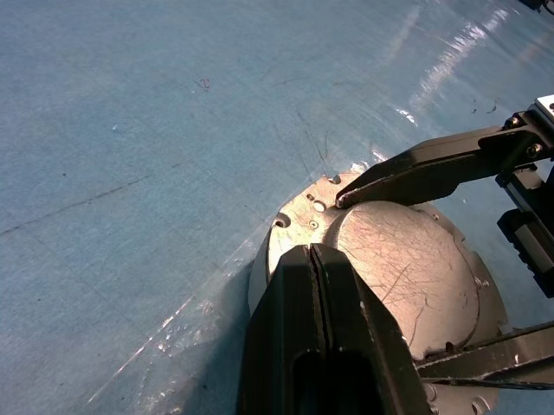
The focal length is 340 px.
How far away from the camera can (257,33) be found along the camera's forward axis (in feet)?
0.94

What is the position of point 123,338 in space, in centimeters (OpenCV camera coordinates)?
(-5.5, 4.7, 12.2)

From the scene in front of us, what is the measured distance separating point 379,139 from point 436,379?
18.9 centimetres

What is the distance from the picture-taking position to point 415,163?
125mm

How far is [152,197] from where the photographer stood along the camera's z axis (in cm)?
16.0

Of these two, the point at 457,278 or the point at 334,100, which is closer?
the point at 457,278

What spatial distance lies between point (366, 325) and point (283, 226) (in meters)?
0.06

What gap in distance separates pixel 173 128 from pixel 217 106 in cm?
3.6

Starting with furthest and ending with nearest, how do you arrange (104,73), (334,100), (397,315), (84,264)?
(334,100) → (104,73) → (84,264) → (397,315)

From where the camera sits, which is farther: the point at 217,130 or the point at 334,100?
the point at 334,100

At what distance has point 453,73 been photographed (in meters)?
0.37

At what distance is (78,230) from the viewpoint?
0.458ft

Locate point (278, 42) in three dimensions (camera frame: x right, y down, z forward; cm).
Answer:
(0.1, -14.0, 28.6)

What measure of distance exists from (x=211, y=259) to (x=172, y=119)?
0.09 m

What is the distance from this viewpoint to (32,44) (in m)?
0.19

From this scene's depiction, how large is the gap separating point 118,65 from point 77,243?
0.12m

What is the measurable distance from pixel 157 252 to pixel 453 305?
0.12 metres

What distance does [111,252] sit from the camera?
13.9cm

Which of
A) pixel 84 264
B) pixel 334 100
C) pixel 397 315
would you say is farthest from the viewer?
pixel 334 100

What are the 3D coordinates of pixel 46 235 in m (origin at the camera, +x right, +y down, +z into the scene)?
(-0.091, 0.011, 0.134)

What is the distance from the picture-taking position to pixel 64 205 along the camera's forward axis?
144 mm

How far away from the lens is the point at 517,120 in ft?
0.42

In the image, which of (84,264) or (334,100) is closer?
(84,264)
